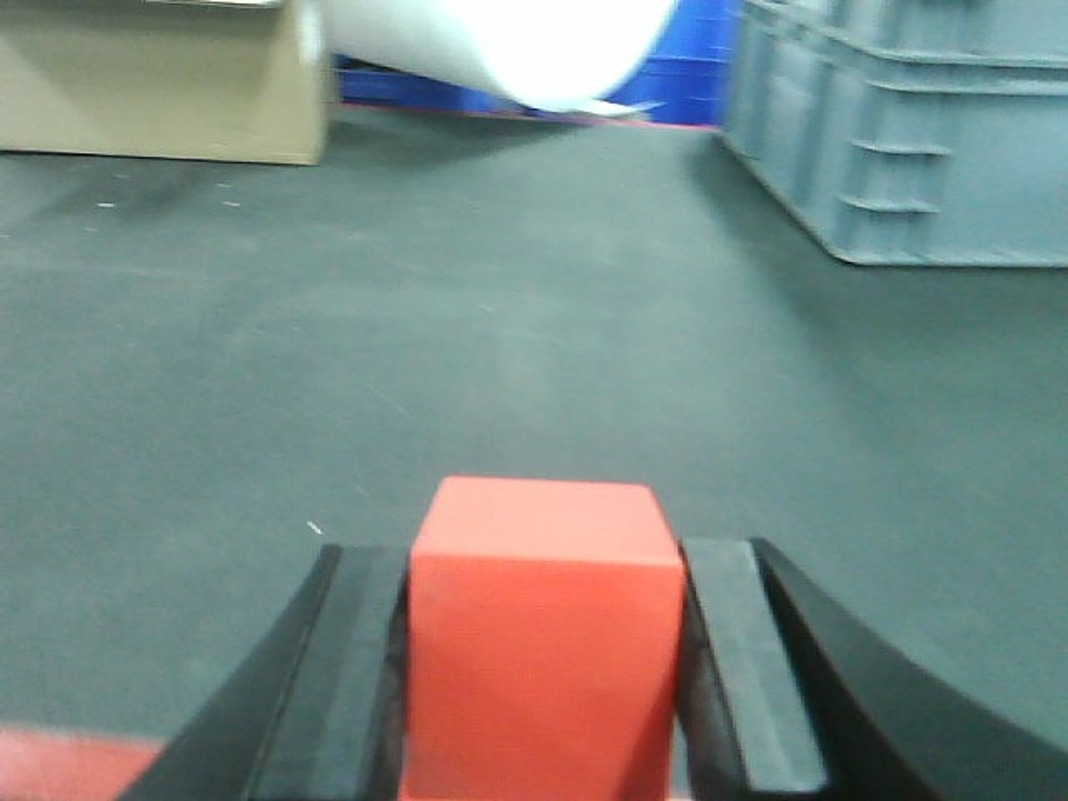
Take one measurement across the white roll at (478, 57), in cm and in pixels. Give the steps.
True size: about 50.2 cm
Opposite edges: (351, 57), (646, 57)
Apparent size = 646 - 351 = 295 px
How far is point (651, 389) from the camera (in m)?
0.690
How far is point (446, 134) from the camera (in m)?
1.321
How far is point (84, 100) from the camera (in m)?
1.094
